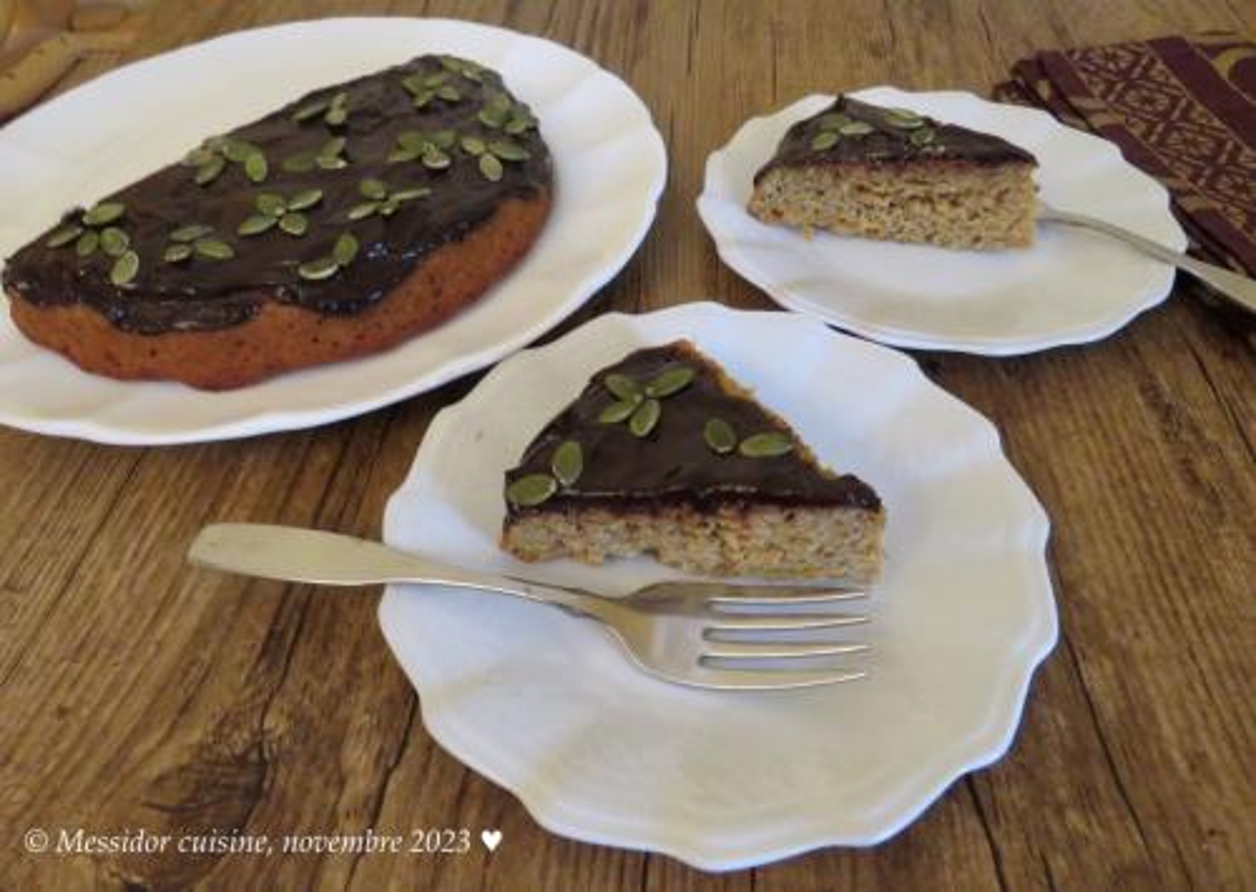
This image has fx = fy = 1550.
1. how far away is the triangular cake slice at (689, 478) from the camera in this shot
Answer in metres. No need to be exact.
The camera is 0.44 metres from the triangular cake slice at (689, 478).
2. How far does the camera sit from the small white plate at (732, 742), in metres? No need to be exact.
I'd estimate 0.40 metres.
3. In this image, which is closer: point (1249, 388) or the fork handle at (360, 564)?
The fork handle at (360, 564) is nearer.
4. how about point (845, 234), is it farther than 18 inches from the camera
yes
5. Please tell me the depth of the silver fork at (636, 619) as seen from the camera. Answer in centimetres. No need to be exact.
About 43 centimetres.
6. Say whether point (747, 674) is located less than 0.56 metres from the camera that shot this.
yes
